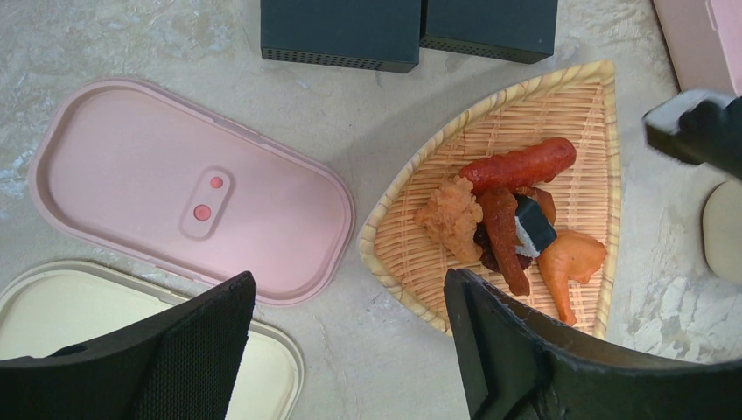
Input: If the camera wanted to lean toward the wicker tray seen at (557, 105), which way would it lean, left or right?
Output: right
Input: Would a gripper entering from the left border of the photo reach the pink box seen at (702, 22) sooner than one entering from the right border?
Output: no
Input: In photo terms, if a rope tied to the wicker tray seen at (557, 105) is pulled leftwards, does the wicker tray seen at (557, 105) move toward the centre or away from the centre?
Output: toward the centre
